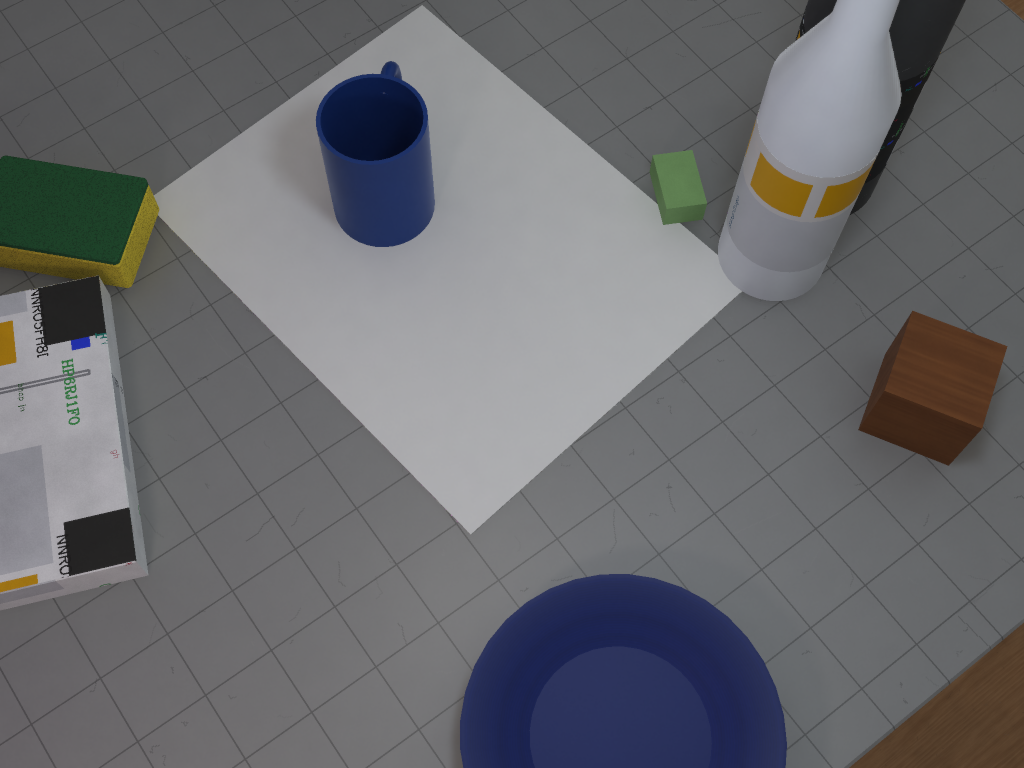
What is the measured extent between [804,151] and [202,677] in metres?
0.477

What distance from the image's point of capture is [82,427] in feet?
2.599

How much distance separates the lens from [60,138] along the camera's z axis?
3.032 ft

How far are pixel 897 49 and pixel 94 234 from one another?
53.1 centimetres

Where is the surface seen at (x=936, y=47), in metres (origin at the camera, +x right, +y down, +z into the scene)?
(0.255, -0.202, 0.745)

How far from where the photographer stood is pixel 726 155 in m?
0.924

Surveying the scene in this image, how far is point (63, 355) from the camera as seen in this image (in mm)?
814

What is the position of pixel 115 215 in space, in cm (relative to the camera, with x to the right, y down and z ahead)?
(-27.1, -11.5, 84.7)

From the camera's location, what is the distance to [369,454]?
819 mm

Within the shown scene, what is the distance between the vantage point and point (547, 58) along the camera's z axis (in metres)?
0.961

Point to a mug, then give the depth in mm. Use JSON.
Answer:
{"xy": [374, 133], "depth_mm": 878}

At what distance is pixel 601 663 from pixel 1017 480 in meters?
0.304

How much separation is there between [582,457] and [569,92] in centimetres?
30.0

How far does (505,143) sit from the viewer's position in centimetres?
92.3

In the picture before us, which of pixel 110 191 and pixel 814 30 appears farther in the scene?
pixel 110 191

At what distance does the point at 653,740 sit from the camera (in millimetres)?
738

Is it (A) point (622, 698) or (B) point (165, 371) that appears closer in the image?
(A) point (622, 698)
